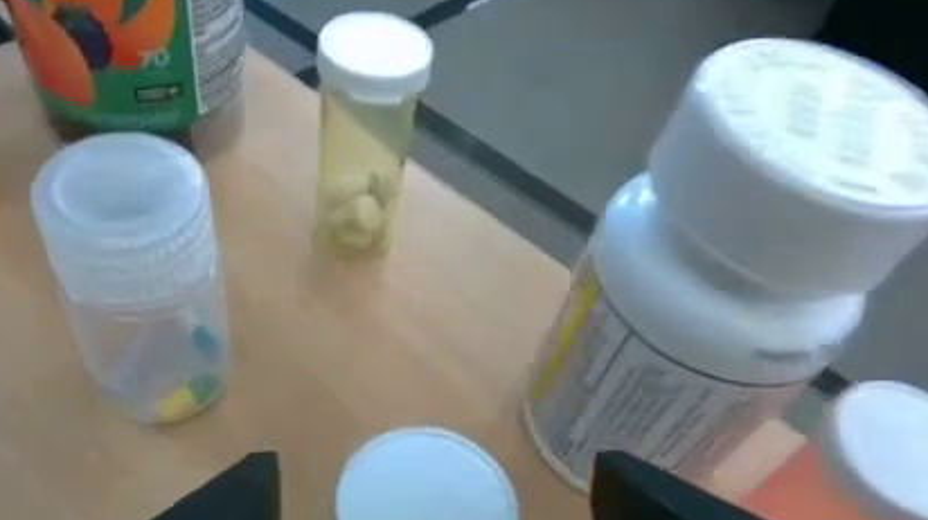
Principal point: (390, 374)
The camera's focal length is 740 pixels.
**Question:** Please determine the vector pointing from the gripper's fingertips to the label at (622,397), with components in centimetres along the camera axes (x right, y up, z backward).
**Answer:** [3.7, 1.3, -3.7]

